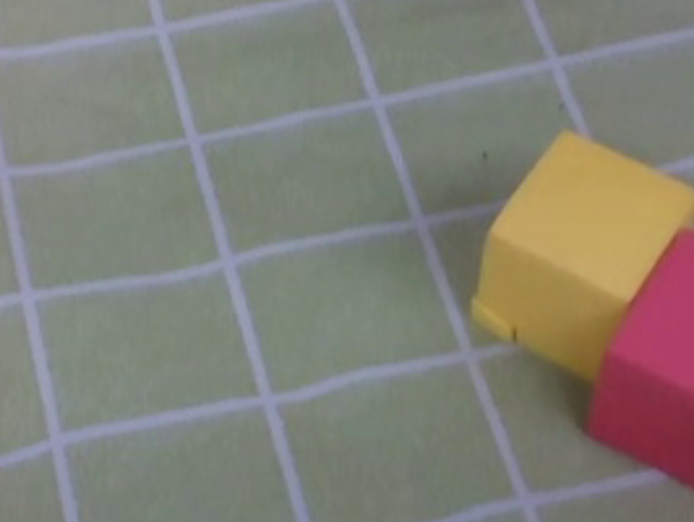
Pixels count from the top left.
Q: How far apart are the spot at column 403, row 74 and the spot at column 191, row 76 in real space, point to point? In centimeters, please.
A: 5.6
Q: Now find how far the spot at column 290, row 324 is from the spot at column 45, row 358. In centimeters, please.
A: 5.8
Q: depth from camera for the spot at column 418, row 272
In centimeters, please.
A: 38.4
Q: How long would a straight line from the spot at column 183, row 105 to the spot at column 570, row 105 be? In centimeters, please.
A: 10.1
